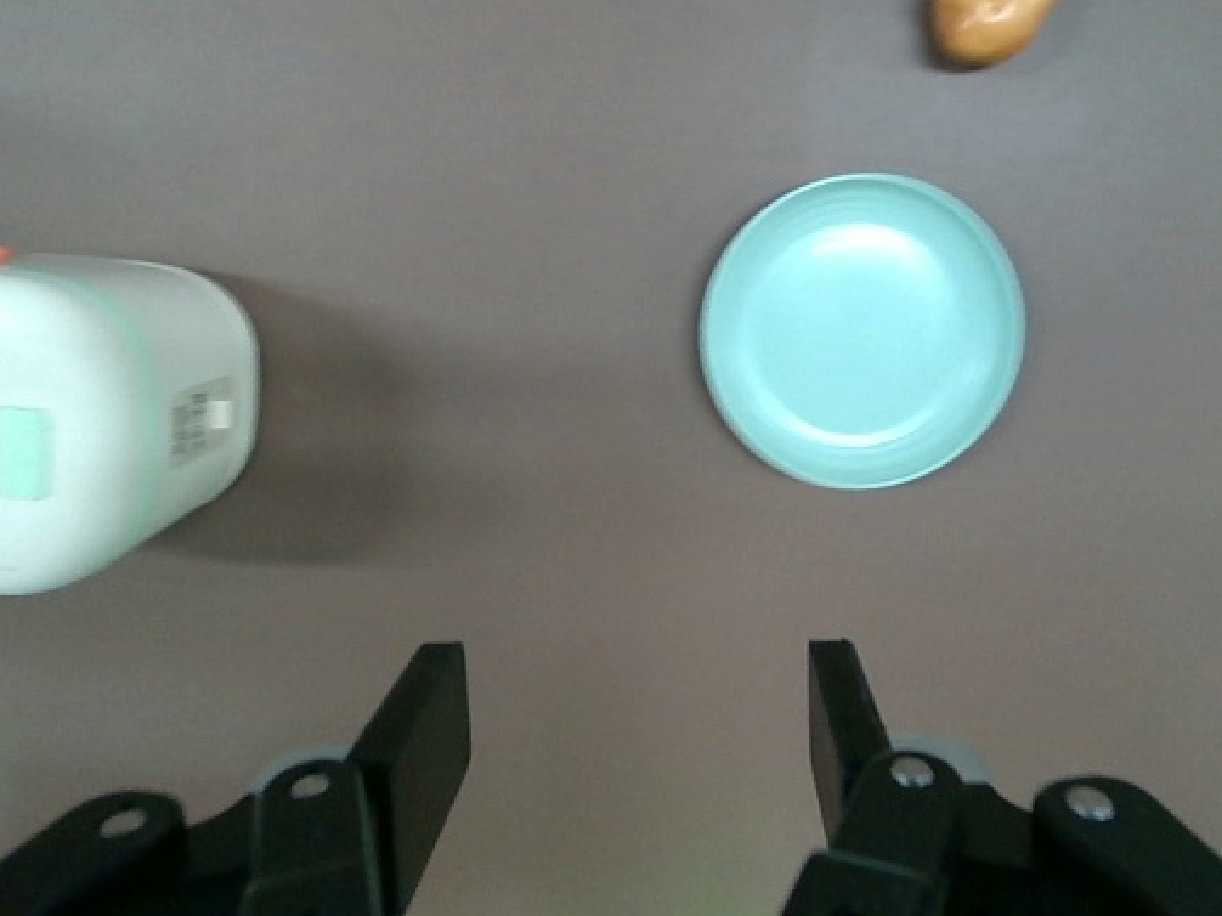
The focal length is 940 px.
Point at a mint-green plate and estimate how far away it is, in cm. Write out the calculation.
Position in the image: (863, 326)
Opposite edges: (700, 330), (1024, 330)
Apparent size = 1024 - 700 = 324 px
True size ≈ 20.2 cm
Distance = focal length · true size / apparent size = 940 · 20.2 / 324 = 58.6 cm
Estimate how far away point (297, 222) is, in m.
0.607
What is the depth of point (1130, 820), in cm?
9.3
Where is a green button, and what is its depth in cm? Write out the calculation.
Position in the image: (20, 431)
Opposite edges: (21, 409), (21, 499)
Apparent size = 499 - 409 = 90 px
True size ≈ 4.4 cm
Distance = focal length · true size / apparent size = 940 · 4.4 / 90 = 46.0 cm
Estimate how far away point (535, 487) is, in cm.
62.5
